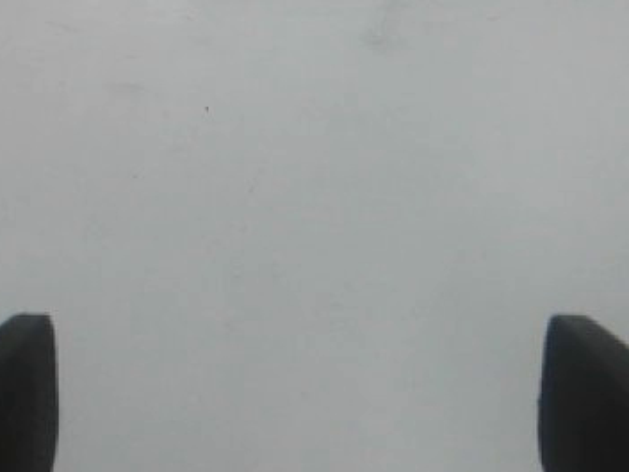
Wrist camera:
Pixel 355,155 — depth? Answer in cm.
44.6cm
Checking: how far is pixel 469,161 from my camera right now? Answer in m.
0.441m
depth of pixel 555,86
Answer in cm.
46.8cm
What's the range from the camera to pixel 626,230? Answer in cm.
41.6cm
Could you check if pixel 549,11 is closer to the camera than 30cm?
no
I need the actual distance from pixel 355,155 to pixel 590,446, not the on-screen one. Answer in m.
0.344m
